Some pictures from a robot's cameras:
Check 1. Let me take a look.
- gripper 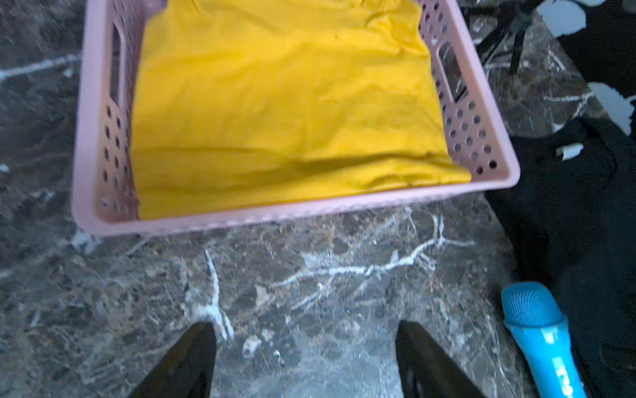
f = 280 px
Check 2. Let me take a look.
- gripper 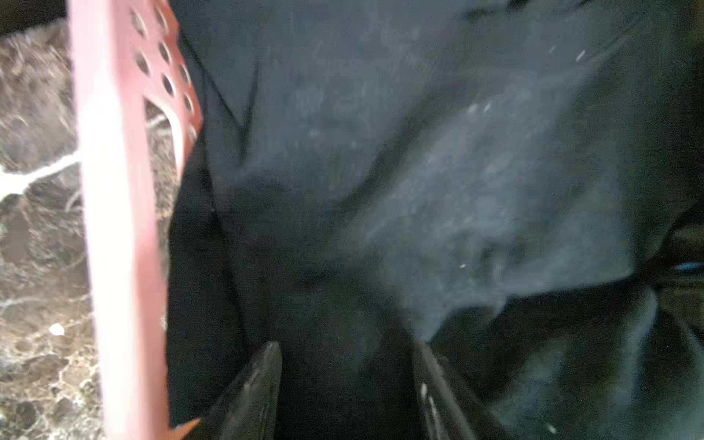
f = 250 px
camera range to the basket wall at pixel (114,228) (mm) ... 74
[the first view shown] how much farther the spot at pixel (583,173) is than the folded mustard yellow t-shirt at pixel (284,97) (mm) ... 139
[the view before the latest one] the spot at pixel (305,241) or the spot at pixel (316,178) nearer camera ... spot at pixel (316,178)
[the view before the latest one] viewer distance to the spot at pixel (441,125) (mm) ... 279
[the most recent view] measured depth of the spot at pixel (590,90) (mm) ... 110
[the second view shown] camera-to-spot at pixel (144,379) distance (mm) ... 73
